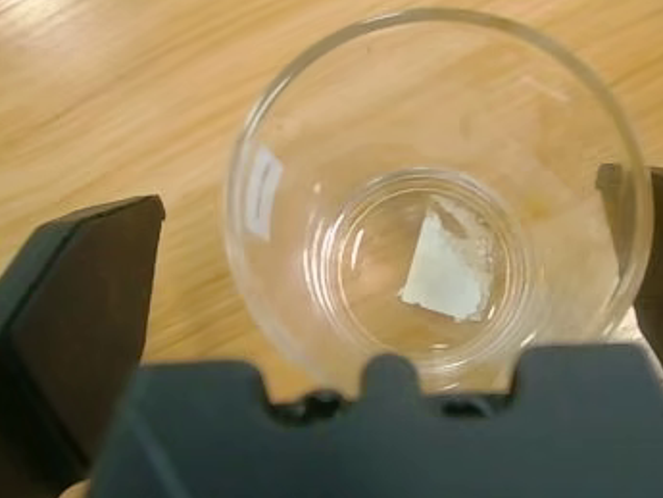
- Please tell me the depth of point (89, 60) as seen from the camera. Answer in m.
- About 0.205 meters
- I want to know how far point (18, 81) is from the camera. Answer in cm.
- About 20.7 centimeters
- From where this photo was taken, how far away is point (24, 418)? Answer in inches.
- About 3.2 inches
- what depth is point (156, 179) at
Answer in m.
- About 0.193 meters
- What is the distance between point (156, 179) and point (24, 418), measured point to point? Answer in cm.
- About 12.1 centimeters
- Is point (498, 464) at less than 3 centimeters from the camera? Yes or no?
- No
